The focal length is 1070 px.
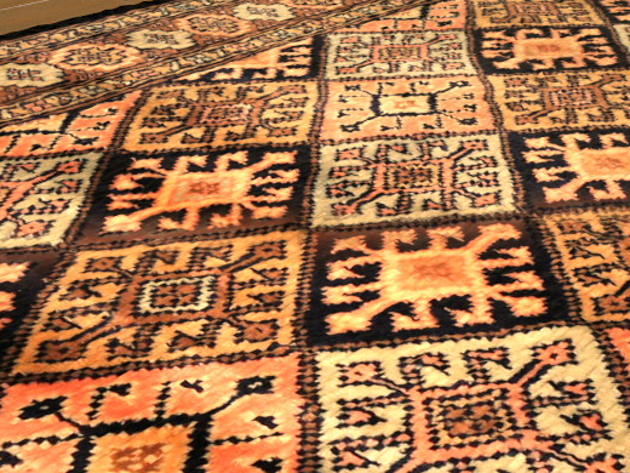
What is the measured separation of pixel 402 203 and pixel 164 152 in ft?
2.87

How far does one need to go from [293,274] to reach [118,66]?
1.97 metres

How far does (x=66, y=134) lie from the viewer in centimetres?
383

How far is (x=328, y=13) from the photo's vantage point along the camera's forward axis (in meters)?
5.43

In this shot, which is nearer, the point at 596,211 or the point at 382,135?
the point at 596,211

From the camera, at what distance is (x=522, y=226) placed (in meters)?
3.25

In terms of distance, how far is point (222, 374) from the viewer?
2.45 meters

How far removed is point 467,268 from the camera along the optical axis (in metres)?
2.98

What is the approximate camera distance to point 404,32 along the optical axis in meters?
5.18

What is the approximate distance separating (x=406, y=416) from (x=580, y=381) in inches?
17.7

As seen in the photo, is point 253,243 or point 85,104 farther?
point 85,104

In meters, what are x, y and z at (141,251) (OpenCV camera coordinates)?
(-0.49, 0.04, 3.02)

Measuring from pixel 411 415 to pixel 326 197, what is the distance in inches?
47.6

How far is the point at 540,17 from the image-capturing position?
18.1 feet

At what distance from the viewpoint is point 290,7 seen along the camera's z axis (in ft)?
18.1

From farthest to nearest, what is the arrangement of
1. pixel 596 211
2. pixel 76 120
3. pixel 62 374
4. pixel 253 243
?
pixel 76 120 > pixel 596 211 > pixel 253 243 > pixel 62 374

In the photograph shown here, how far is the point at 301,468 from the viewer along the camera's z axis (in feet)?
7.04

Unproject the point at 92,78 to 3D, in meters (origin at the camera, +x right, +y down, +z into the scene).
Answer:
(-0.89, -0.63, 4.39)

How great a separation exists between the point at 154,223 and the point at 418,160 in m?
1.00

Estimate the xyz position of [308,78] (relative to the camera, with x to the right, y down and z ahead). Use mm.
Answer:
(-27, -644, 4497)

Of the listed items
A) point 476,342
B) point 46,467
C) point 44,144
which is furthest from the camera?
point 44,144

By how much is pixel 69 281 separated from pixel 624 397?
4.72 feet

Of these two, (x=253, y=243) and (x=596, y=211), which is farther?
(x=596, y=211)
